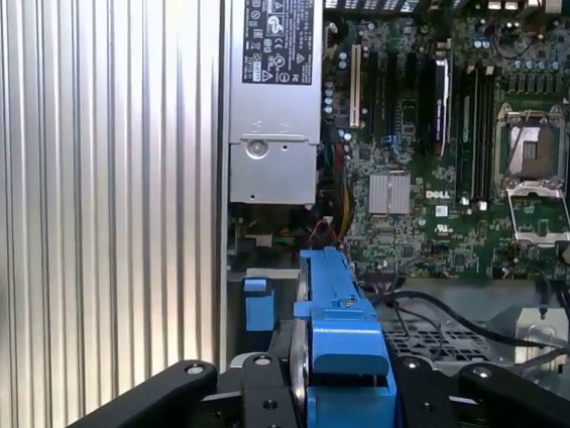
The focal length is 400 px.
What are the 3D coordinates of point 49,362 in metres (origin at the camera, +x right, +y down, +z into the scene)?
(-0.284, 0.180, 0.485)

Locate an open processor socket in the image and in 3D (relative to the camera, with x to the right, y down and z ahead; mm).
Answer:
[533, 148], at (276, -72, 434)

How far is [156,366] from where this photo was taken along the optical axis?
48.0 cm

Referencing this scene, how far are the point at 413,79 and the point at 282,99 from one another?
211mm

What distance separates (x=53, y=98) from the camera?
0.473 m

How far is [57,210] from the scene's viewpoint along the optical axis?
1.577 ft

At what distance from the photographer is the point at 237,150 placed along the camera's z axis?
11.69 inches

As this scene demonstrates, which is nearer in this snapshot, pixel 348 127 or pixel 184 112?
pixel 348 127

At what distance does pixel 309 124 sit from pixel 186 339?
316 mm

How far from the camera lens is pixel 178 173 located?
47.4cm

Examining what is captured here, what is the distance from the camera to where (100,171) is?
475 mm

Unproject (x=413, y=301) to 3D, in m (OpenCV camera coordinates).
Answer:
(0.148, 0.101, 0.457)

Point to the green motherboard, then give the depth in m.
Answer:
(477, 170), 0.432 m

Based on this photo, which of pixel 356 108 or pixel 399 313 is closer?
pixel 356 108

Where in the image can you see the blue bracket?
(340,350)

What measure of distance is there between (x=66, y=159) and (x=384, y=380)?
483 millimetres

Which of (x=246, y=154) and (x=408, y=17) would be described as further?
(x=408, y=17)

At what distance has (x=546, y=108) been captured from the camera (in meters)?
0.432

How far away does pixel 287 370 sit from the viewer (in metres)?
0.106

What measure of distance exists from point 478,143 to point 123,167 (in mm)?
405
